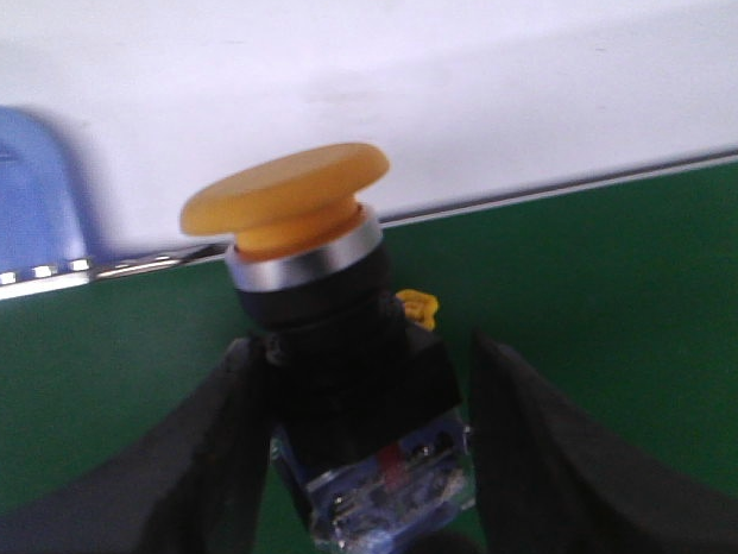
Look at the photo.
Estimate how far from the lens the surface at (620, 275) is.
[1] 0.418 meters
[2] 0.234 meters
2
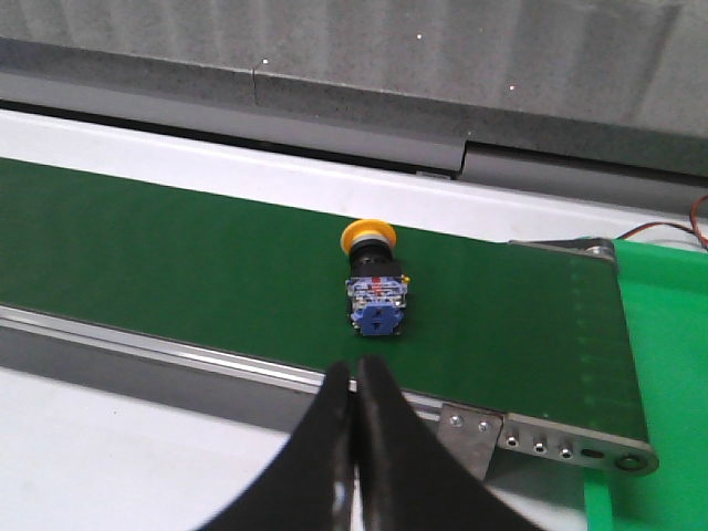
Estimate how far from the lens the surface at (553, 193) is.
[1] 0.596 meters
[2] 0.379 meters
1
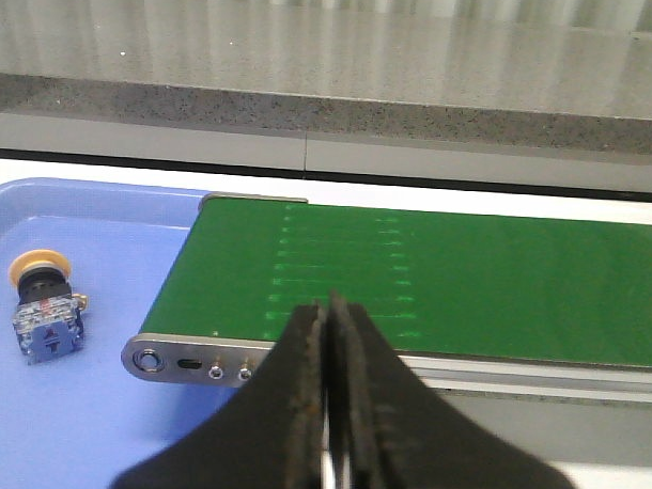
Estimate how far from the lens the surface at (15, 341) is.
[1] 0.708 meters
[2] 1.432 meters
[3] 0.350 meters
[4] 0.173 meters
3
